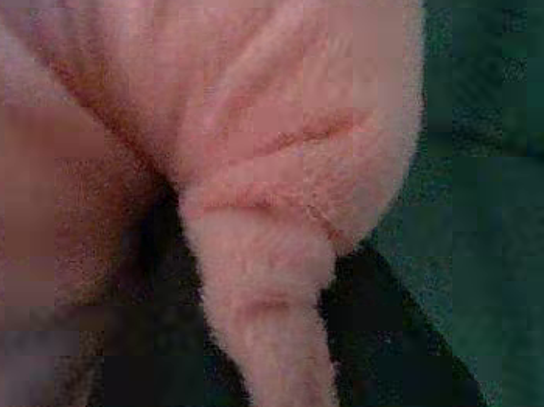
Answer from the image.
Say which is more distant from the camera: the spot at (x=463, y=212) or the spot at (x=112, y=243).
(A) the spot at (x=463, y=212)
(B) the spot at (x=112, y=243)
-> (A)
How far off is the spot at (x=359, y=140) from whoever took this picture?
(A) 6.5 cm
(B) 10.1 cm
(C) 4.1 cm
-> (A)
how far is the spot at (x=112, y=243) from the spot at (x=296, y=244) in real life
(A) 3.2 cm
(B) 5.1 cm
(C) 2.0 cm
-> (A)
